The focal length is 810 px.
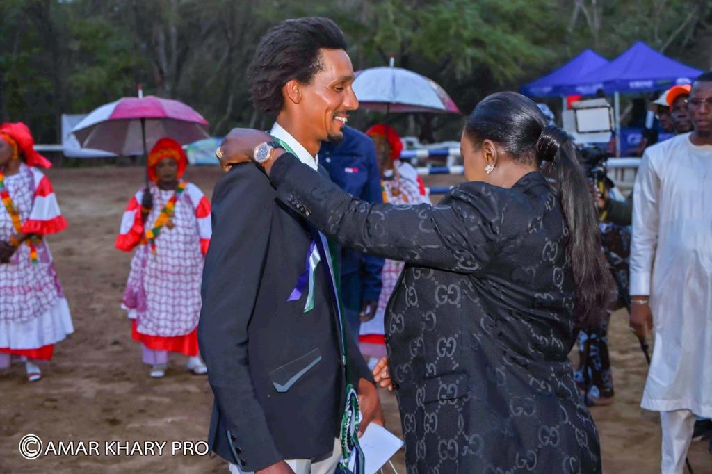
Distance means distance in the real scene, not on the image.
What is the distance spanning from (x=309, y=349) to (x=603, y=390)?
4.36 m

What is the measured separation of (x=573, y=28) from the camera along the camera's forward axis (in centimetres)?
3086

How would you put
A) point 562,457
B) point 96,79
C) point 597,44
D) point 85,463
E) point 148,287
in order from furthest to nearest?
1. point 597,44
2. point 96,79
3. point 148,287
4. point 85,463
5. point 562,457

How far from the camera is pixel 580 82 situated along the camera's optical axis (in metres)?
19.8

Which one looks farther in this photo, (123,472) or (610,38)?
(610,38)

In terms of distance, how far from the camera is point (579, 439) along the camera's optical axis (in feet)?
7.59

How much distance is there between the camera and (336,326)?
7.91 ft

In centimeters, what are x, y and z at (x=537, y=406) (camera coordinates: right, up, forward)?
(50, -47, 225)

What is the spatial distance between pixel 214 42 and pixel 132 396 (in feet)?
81.5

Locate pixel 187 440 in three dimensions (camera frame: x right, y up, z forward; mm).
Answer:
(-1133, -1367, 5441)

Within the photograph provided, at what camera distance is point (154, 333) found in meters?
6.89

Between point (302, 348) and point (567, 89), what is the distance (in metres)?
19.1

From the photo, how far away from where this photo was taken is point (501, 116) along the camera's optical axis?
2.39 meters

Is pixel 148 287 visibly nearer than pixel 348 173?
No

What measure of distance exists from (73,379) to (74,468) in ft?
6.69

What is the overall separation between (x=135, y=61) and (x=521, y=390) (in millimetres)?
26212

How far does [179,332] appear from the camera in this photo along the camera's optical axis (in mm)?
6891

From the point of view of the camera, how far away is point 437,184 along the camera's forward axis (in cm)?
2089

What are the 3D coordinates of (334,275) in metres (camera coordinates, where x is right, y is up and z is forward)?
(-0.07, -0.12, 2.51)

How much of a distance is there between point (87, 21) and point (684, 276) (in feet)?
83.9

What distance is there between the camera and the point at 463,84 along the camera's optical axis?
2758 centimetres

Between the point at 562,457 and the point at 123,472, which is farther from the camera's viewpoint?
the point at 123,472

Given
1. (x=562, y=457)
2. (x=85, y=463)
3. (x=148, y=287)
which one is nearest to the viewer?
(x=562, y=457)
